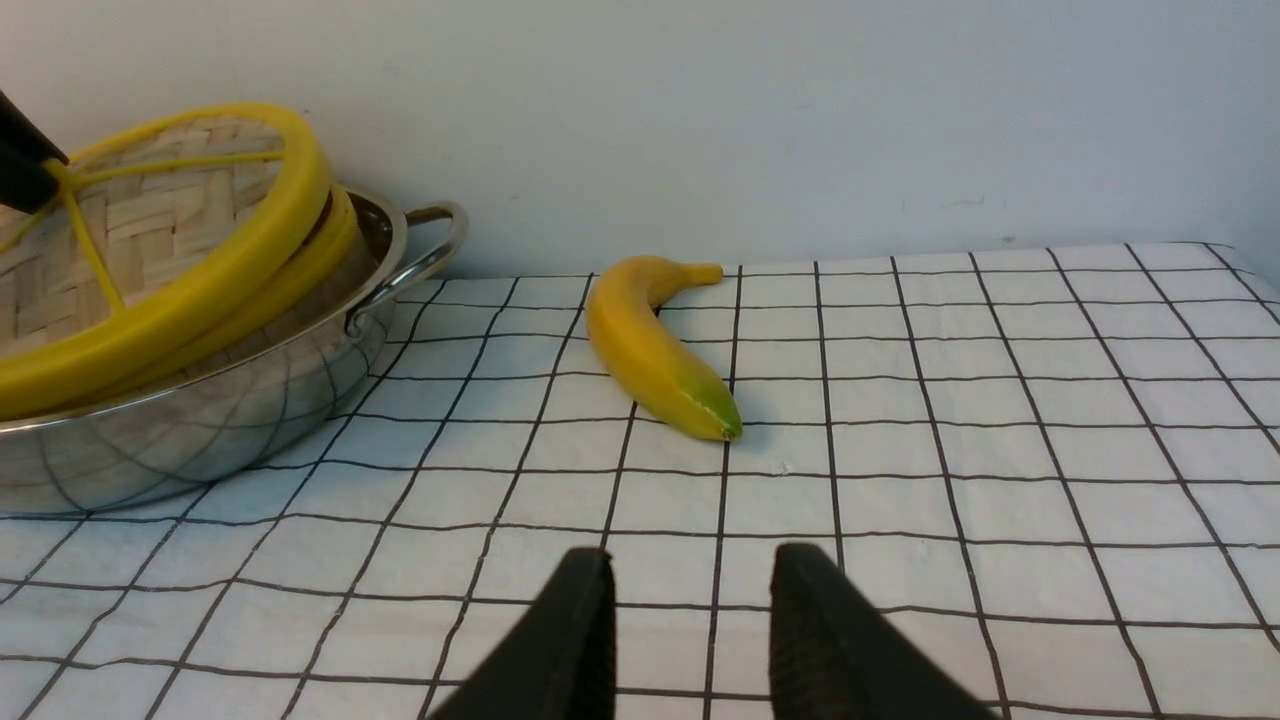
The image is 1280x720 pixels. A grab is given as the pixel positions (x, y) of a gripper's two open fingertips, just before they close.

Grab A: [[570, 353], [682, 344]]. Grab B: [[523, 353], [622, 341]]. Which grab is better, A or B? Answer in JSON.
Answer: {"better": "A", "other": "finger_hits_object"}

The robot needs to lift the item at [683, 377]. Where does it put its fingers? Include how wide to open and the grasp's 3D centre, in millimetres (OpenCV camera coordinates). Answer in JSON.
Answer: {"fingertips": [[560, 347], [687, 335]], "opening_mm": 71, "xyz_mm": [-20, -20, 505]}

